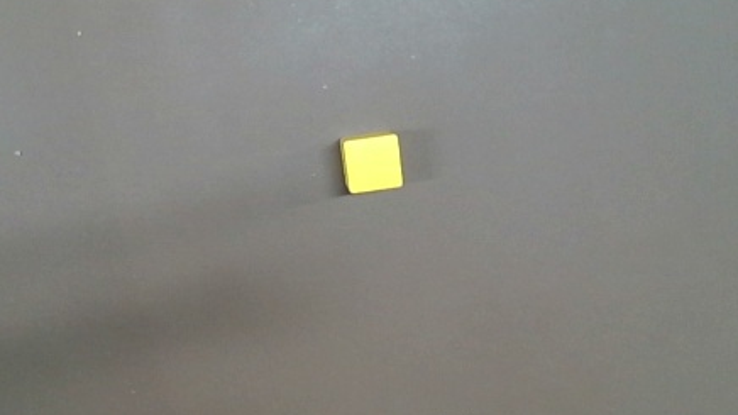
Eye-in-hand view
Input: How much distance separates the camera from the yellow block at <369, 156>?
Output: 24.0 inches.
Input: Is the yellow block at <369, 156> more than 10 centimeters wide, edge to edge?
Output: Nope.
